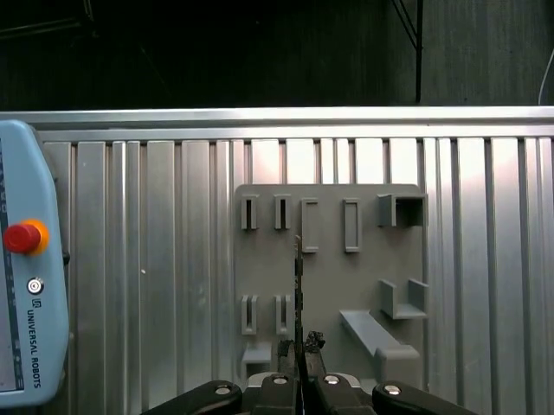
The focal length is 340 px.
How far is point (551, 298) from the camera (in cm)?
38.6
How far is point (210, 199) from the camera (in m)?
0.385
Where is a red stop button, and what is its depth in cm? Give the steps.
Pixel: (22, 237)
Edge pixels: (22, 224), (22, 252)
Size in pixels = 252 - 224 = 28 px
Actual size ≈ 2.7 cm
Depth = focal length × actual size / size in pixels = 340 × 2.7 / 28 = 32.8 cm
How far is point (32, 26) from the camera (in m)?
0.999
